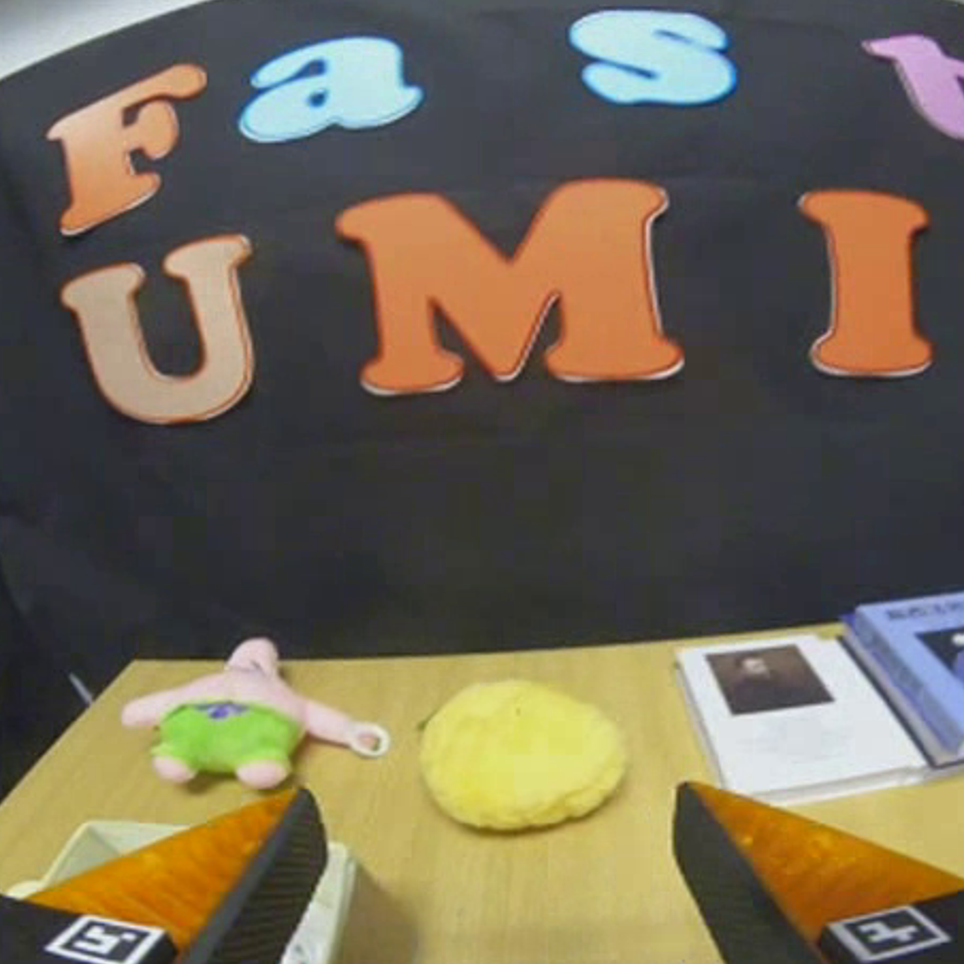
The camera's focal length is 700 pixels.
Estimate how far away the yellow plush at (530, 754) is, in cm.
53.2
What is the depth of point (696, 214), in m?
0.653
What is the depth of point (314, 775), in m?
0.598
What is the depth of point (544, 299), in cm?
71.2
